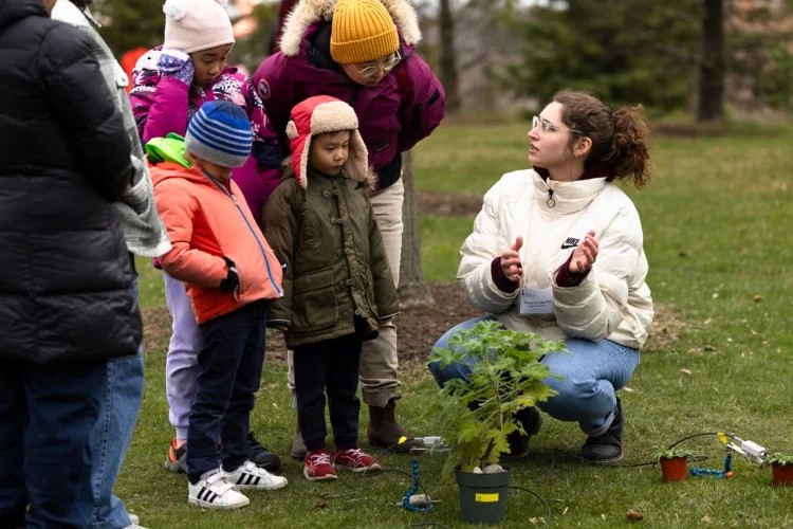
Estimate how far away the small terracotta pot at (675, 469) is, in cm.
496.9
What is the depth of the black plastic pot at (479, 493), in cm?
447.3
